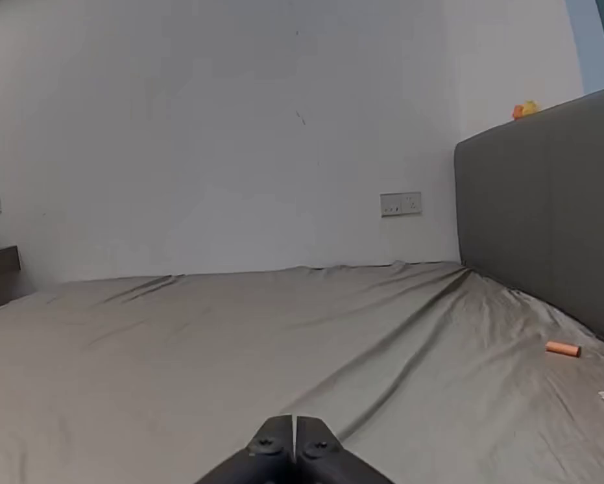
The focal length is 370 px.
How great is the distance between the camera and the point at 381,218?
5.004ft

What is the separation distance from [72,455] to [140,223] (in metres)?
1.316

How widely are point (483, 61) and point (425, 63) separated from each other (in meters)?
0.342

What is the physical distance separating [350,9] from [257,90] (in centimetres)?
55.5

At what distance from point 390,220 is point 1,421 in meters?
1.457

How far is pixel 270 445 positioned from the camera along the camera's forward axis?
8.5cm

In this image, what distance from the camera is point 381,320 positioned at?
86.9cm

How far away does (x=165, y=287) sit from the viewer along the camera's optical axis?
54.62 inches

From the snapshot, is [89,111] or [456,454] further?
[89,111]

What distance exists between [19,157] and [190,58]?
3.536 feet

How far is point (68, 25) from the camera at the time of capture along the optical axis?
1.468 metres

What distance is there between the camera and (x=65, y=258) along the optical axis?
1.629 meters

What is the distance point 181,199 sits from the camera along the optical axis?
5.115 ft

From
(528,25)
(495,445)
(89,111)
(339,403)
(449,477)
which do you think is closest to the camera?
(449,477)

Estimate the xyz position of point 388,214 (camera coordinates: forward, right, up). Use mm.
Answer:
(1521, 362, 119)

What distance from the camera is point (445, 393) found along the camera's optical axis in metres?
0.516

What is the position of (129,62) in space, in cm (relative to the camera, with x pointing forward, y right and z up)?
(148.9, -80.2, 85.3)

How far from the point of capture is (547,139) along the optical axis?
726mm

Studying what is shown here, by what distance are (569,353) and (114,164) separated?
1.792m

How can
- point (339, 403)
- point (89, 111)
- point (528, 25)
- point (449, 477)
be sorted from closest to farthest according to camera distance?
point (449, 477) → point (339, 403) → point (528, 25) → point (89, 111)

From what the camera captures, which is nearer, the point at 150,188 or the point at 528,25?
the point at 528,25

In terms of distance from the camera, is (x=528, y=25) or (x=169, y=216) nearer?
(x=528, y=25)

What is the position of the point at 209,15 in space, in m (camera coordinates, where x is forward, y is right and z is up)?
(1.449, -0.413, 1.031)
